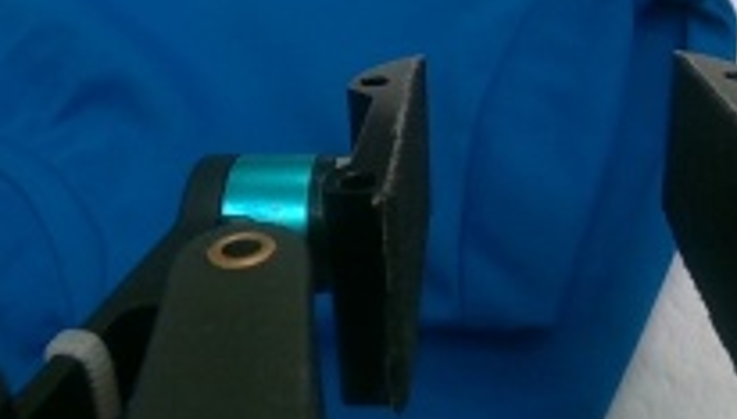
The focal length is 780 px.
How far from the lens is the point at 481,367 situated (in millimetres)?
133

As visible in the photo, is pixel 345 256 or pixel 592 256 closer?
pixel 345 256

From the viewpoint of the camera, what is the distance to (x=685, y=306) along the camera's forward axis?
5.22 inches

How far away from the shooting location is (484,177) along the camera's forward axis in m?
0.145

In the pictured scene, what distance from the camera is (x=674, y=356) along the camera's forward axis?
0.423 ft

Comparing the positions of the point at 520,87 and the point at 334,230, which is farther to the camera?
the point at 520,87

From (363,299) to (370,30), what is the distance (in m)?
0.112

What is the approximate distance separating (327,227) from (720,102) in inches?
1.90

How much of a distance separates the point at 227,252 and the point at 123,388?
0.014 metres

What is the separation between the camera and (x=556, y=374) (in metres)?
0.134

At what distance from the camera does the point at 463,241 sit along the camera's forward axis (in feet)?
0.455

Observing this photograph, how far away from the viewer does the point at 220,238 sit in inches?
2.96

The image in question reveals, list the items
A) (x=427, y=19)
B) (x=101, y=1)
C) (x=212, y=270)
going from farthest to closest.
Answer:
(x=101, y=1), (x=427, y=19), (x=212, y=270)

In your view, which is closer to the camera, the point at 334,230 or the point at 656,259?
the point at 334,230

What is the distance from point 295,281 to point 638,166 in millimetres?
91

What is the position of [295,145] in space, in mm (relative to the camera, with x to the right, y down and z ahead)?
(-15, -14, 170)

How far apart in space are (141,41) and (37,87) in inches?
1.04

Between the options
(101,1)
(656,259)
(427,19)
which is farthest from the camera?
(101,1)

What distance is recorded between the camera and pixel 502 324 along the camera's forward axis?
0.130m

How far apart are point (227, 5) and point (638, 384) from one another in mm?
133

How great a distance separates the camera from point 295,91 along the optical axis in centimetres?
17.7

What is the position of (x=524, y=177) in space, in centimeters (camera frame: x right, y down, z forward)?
(2.9, -0.6, 14.2)

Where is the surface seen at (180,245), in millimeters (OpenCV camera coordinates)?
(-18, 3, 79)
